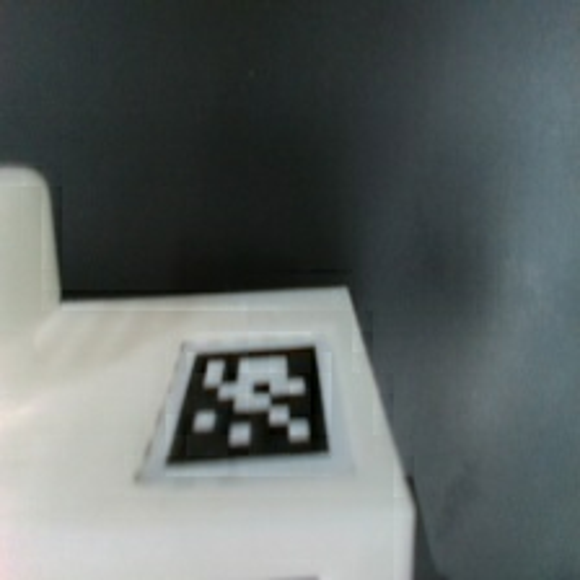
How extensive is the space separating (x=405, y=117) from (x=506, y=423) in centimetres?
5.3

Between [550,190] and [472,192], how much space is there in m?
0.019

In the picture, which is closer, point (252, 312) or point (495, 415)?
point (252, 312)

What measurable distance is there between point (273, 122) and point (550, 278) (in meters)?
0.071

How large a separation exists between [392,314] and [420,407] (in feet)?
0.055

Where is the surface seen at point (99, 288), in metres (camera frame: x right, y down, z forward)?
(-0.044, 0.000, 0.092)

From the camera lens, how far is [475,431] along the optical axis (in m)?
0.106

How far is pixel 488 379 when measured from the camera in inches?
4.09

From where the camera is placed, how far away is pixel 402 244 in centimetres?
9.6

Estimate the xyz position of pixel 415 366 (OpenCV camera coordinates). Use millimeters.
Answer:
(30, 11, 102)

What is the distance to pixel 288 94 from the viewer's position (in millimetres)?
88

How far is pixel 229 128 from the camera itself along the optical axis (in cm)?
8.8

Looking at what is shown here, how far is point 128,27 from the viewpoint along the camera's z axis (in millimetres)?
83

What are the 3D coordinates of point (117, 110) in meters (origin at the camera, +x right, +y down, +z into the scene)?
(-0.037, -0.021, 0.086)

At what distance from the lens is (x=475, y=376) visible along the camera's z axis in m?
0.104

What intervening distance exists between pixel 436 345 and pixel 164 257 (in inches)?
2.60

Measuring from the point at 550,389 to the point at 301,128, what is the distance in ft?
0.246

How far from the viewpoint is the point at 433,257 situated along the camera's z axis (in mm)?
97

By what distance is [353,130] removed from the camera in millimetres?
90
